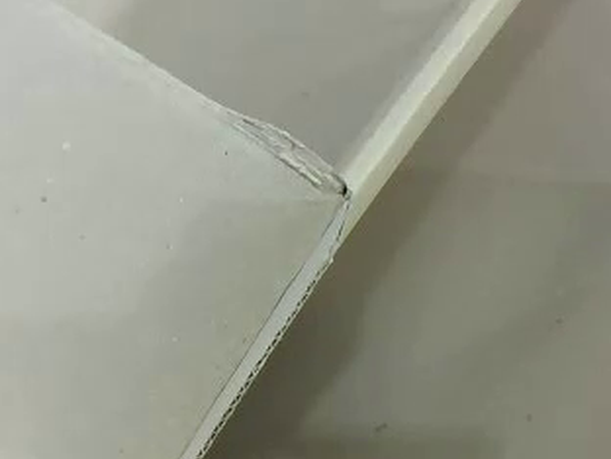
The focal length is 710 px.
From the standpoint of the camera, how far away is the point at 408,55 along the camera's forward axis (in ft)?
0.968

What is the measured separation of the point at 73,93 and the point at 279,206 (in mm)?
57

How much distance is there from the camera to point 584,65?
30.4 centimetres

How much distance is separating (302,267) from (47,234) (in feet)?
0.219

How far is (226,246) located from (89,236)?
36 mm

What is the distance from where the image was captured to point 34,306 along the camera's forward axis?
17.7cm

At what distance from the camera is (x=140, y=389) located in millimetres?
173

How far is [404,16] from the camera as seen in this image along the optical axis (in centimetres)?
30.0

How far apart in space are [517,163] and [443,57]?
14.1cm

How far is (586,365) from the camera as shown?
26.8cm

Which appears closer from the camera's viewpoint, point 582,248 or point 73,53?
point 73,53

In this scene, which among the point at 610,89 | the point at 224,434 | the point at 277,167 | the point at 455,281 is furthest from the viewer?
the point at 610,89

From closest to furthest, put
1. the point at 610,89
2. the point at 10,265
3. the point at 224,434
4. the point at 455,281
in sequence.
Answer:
1. the point at 10,265
2. the point at 224,434
3. the point at 455,281
4. the point at 610,89

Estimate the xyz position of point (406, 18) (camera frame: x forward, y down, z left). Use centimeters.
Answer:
(30.0, -9.3, -4.2)

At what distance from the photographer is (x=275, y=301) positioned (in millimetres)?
154

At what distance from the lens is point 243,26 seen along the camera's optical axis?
11.53 inches

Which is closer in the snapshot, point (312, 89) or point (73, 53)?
point (73, 53)

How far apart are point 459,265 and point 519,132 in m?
0.067

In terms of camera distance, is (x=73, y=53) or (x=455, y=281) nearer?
(x=73, y=53)

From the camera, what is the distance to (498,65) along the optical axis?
0.299 m

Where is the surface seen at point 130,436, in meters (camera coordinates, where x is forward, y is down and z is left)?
(0.178, 0.053, 0.047)

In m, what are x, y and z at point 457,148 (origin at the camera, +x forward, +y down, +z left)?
(0.287, -0.034, -0.062)
